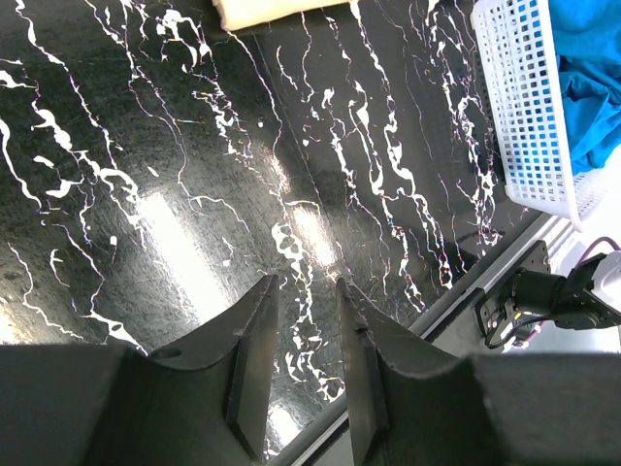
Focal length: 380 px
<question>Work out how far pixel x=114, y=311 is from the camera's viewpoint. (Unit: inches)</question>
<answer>11.1</answer>
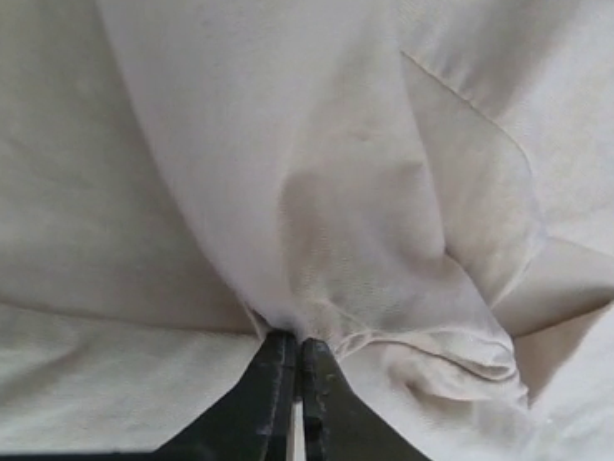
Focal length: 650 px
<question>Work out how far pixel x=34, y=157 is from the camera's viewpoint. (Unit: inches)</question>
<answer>5.1</answer>
